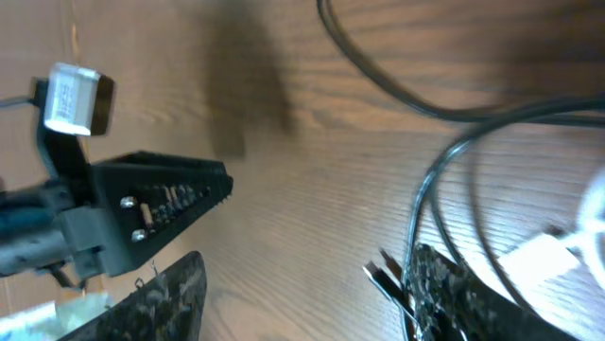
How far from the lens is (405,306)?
19.0 cm

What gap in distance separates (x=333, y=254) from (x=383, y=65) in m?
0.14

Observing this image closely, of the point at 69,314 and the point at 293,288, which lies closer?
the point at 293,288

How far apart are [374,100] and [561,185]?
0.335ft

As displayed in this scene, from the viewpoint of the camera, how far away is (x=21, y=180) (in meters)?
0.69

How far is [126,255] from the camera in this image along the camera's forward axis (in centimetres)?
17.8

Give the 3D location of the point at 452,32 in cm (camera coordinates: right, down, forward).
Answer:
(7.8, -7.0, 15.6)

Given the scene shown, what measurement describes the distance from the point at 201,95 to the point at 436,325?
1.052ft

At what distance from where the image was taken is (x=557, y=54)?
5.06 inches

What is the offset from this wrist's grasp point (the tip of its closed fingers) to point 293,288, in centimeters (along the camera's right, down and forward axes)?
(-0.5, 6.9, 17.2)

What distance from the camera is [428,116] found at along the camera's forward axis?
0.17 meters

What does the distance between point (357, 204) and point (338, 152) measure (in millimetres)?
38

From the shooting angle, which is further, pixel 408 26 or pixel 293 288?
pixel 293 288

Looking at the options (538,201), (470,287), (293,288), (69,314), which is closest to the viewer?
(470,287)

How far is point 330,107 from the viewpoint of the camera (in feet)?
0.71

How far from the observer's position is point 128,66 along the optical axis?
49.5 cm

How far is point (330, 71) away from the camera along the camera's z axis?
0.21 meters

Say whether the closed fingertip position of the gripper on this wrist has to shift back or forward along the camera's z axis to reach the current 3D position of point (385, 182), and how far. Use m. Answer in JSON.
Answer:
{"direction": "forward", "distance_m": 0.098}

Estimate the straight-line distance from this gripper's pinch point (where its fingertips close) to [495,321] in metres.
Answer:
0.05

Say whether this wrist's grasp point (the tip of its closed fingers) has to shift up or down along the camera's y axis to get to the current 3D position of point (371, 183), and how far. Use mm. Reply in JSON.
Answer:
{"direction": "up", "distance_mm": 26}

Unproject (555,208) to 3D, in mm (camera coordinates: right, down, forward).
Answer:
(114, 18, 135)

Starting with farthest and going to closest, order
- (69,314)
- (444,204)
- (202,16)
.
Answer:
(69,314) > (202,16) > (444,204)

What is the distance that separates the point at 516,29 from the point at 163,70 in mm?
392

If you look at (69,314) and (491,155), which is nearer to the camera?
(491,155)

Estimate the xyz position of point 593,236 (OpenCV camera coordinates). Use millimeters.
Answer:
(123, 28, 127)

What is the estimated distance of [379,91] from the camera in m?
0.19

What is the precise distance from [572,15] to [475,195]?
85mm
